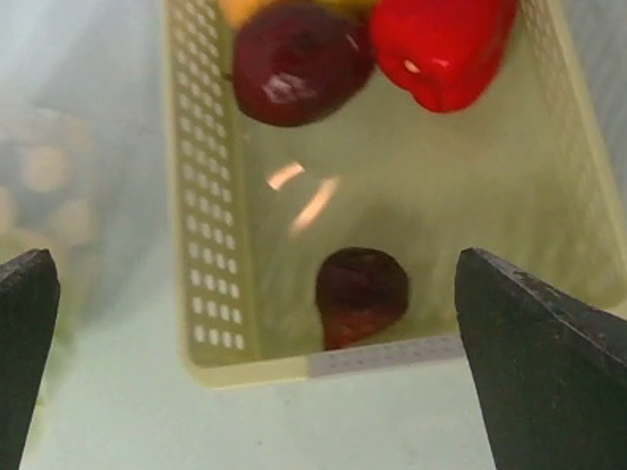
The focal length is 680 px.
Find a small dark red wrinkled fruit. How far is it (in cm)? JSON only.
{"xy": [361, 274], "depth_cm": 35.6}
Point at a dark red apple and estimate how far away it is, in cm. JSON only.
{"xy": [300, 45], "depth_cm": 38.1}
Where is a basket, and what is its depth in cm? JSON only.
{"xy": [486, 176], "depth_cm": 38.8}
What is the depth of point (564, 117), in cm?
34.1
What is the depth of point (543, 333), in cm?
10.3
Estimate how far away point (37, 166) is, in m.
0.49
